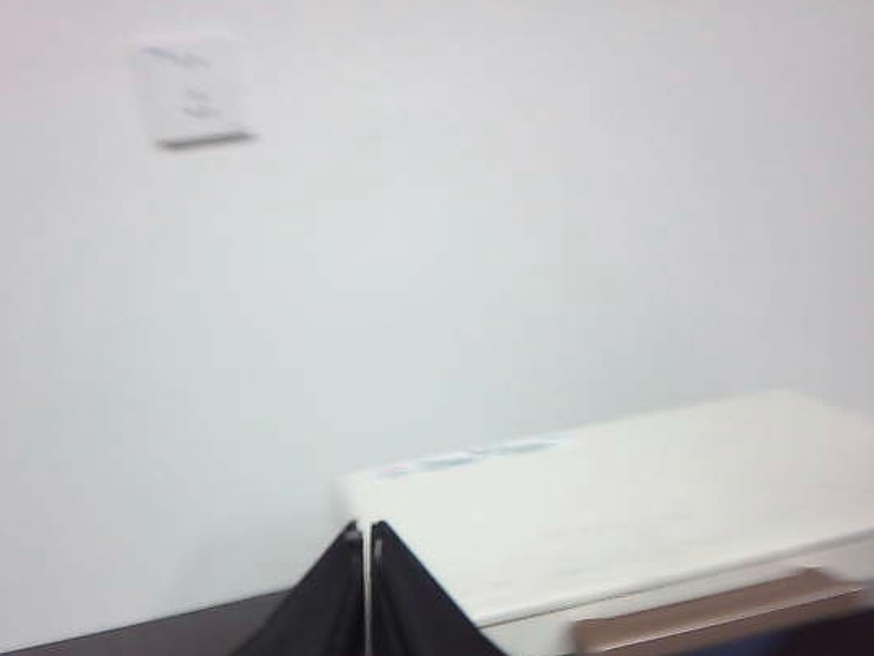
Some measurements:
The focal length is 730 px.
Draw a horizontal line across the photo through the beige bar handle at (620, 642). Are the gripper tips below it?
No.
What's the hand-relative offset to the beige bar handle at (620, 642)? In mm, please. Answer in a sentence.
Travel 111 millimeters to the right, 158 millimeters down and 159 millimeters forward.
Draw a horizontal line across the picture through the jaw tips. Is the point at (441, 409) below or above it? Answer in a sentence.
In the picture, the point at (441, 409) is above the jaw tips.
